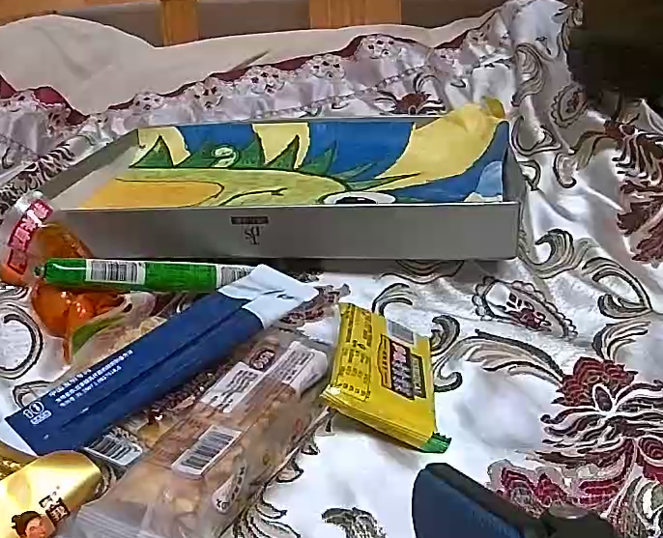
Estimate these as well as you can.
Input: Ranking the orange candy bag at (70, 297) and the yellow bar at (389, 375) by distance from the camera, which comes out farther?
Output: It would be the orange candy bag.
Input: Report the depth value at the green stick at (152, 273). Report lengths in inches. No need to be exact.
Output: About 17 inches from the camera.
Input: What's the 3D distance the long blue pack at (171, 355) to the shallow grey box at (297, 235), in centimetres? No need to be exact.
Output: About 13 centimetres, straight-line.
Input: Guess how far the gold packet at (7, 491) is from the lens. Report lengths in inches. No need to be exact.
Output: 10 inches from the camera.
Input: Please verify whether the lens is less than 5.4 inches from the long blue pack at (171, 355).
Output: No
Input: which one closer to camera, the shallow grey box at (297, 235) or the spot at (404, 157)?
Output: The shallow grey box at (297, 235) is the nearer one.
